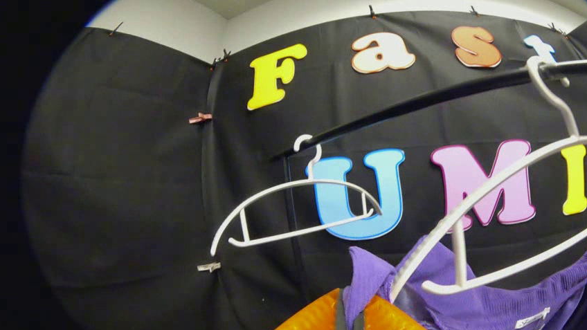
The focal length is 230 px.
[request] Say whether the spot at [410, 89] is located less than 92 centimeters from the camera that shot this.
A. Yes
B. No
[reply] A
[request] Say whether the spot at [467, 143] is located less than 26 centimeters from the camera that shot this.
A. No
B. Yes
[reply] A
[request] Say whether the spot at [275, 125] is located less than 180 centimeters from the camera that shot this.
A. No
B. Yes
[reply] B
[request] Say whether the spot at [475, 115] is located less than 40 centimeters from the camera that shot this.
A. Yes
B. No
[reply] B
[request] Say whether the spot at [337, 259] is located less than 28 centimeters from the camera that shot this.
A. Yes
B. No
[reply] B
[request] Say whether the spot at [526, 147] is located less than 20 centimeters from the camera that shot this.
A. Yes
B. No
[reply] B
